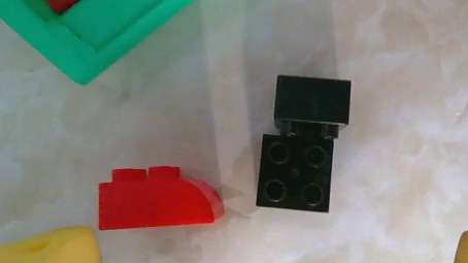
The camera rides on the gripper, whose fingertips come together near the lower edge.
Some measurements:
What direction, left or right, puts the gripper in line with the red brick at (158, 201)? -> left
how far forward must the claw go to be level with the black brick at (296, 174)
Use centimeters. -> 7.5
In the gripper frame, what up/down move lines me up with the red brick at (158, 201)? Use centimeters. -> down by 3.7
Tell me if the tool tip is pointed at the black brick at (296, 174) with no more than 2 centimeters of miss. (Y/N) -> N.
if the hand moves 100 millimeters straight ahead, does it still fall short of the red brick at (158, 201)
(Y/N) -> N.
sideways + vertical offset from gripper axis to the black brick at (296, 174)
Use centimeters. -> right by 0.8, down by 3.3
